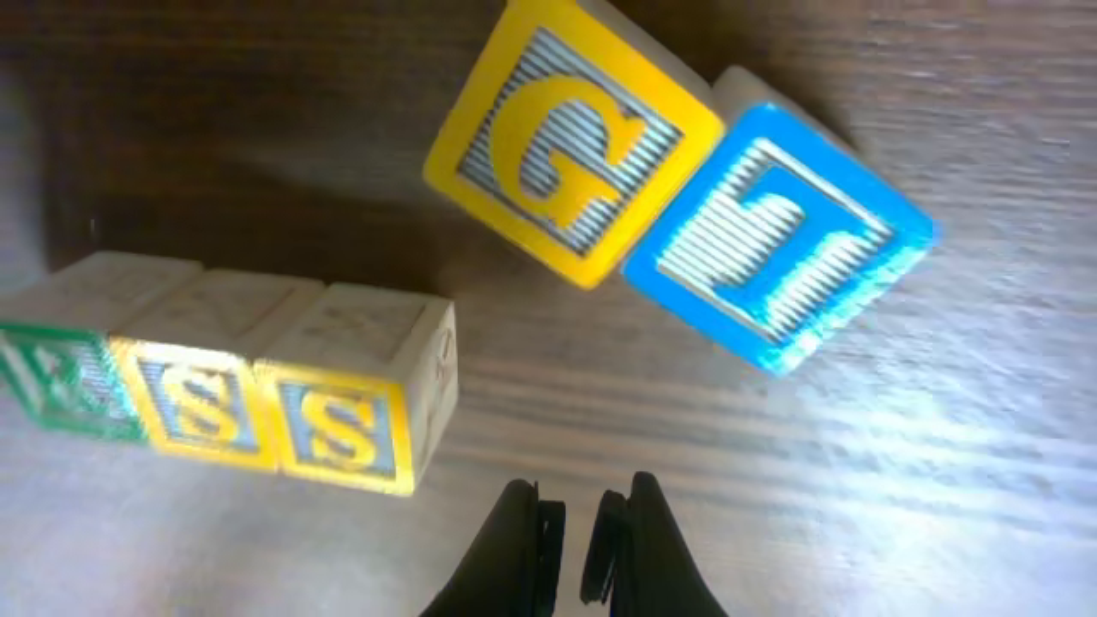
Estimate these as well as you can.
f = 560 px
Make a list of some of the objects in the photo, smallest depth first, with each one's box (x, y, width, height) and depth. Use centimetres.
yellow letter block: [425, 0, 300, 288], 7.1 cm
blue letter block: [624, 99, 312, 275], 7.3 cm
yellow letter block: [255, 285, 203, 210], 10.0 cm
yellow letter block: [115, 271, 209, 200], 10.6 cm

